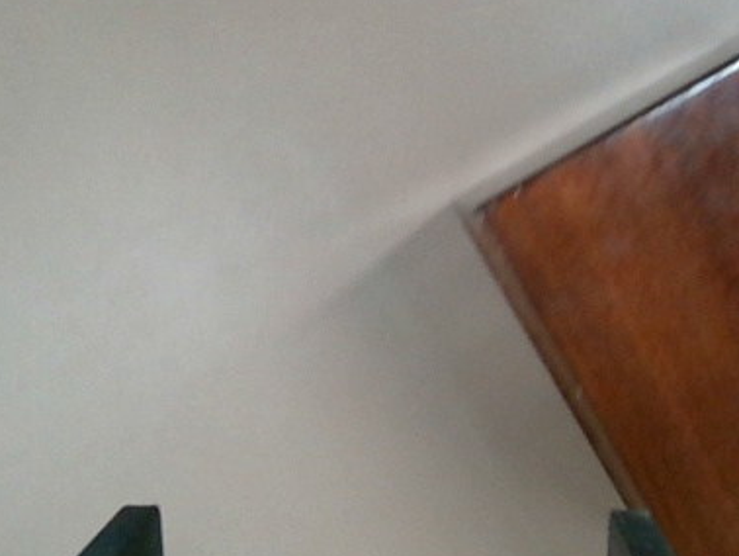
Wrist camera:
depth to the spot at pixel (x=32, y=472):
64.8 centimetres
depth to the spot at pixel (x=628, y=51):
58.1 centimetres
depth to the spot at pixel (x=51, y=474):
64.7 centimetres
